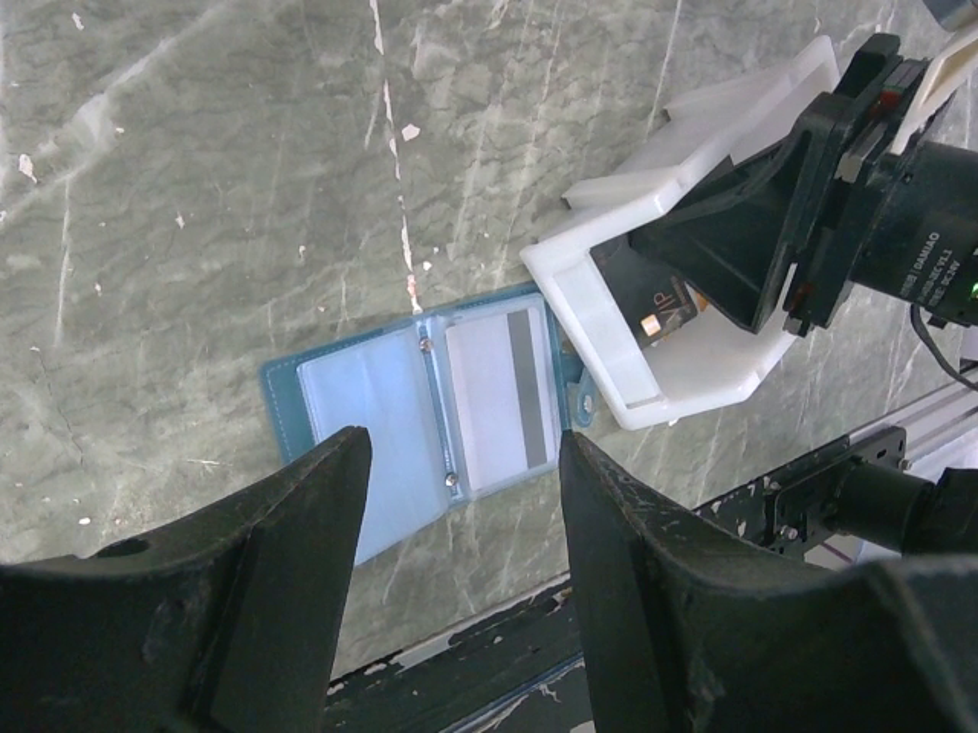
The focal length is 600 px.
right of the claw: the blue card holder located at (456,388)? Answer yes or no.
no
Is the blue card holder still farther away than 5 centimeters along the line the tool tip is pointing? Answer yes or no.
yes
